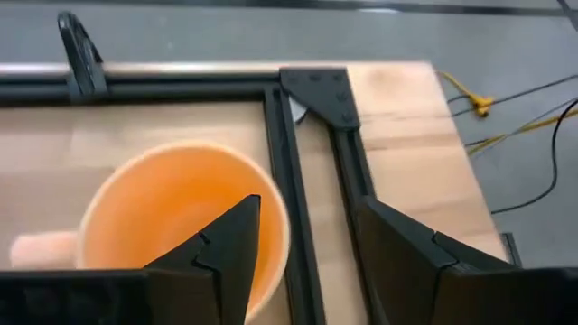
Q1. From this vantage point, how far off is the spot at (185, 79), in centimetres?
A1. 24.6

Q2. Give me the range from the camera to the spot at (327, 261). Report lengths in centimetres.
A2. 21.5

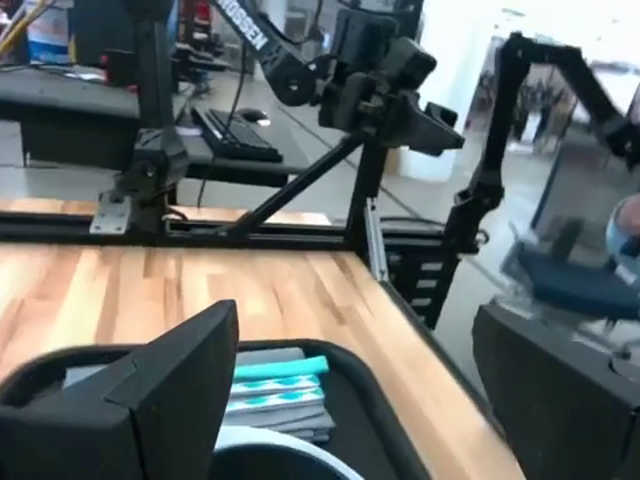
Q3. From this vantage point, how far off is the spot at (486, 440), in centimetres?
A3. 43.5

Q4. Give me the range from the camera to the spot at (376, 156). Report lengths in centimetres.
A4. 75.7

